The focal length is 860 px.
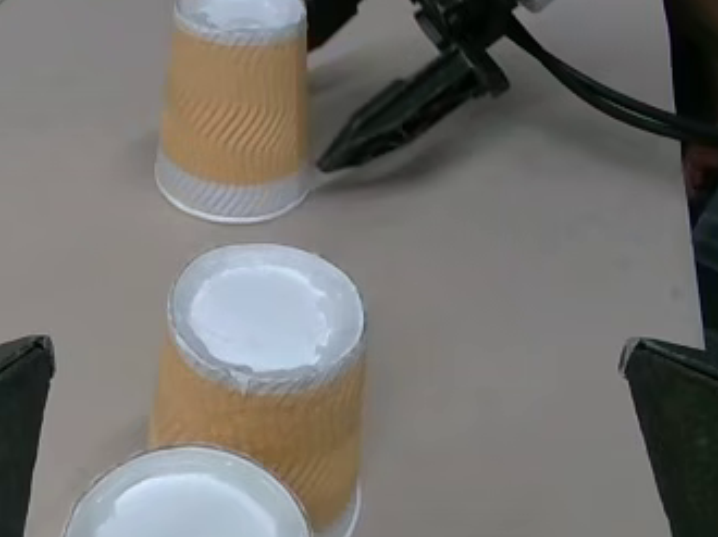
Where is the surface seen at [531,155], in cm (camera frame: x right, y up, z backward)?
(8.2, 5.4, -42.9)

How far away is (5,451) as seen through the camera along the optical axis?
0.083m

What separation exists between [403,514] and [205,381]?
92mm

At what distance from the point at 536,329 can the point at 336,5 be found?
17.3cm

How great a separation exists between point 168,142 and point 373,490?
17.4cm

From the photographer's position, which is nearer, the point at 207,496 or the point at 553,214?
the point at 207,496

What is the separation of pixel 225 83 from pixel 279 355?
0.508 ft

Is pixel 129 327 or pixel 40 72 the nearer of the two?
pixel 129 327

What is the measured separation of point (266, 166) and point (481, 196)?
103mm

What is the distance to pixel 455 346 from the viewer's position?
1.082ft

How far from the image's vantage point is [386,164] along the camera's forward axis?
0.412 m

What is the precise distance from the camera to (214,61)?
1.084 ft

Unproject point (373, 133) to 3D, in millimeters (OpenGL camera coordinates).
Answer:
(5, 58, -375)

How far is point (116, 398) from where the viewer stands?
0.291 meters

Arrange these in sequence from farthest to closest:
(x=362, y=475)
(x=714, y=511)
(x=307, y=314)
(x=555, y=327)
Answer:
(x=555, y=327)
(x=362, y=475)
(x=307, y=314)
(x=714, y=511)

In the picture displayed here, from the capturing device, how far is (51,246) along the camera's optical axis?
346mm

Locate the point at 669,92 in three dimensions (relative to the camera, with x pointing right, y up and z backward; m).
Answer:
(0.165, 0.094, -0.486)

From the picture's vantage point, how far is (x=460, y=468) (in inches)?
11.32

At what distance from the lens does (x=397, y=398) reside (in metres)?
0.307

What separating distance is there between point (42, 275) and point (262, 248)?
0.136 metres

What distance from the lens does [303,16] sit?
1.115ft

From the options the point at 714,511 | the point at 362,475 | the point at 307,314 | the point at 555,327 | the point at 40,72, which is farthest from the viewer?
the point at 40,72

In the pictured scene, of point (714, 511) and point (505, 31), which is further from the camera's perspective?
point (505, 31)
